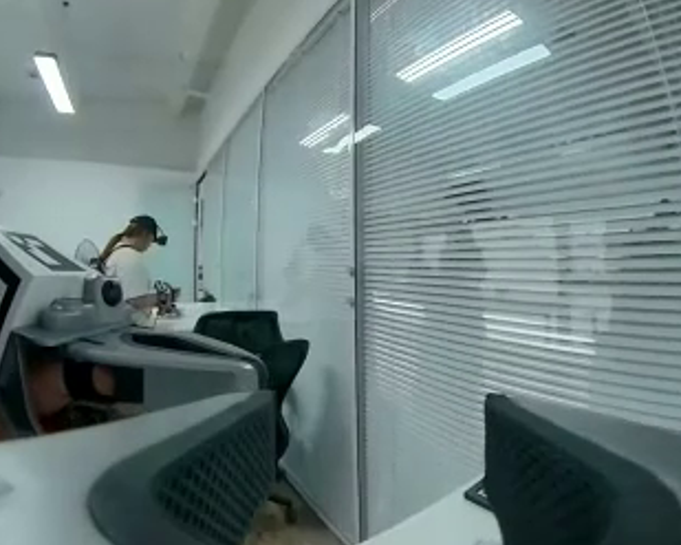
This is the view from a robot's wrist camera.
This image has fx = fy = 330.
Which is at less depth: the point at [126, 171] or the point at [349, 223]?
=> The point at [349, 223] is closer.
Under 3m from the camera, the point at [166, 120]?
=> no
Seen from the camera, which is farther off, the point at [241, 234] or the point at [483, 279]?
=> That's the point at [241, 234].
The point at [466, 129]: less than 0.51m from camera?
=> no
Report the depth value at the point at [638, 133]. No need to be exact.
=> Estimated at 0.4m.
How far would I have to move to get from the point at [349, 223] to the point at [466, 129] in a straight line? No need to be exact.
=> Estimated: 0.6m.
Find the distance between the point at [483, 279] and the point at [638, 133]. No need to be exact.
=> Approximately 0.5m.
